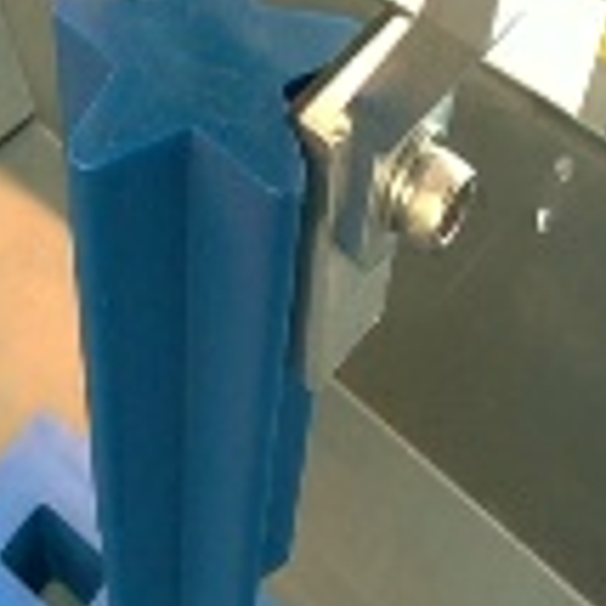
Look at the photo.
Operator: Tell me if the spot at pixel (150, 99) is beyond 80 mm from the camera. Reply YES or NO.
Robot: YES
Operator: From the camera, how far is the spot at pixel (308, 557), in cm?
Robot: 43.4
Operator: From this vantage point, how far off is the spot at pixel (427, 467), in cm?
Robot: 47.3
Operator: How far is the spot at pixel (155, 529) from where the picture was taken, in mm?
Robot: 149
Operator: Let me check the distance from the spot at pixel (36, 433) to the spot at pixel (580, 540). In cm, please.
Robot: 25.8
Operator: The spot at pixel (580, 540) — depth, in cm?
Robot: 42.7
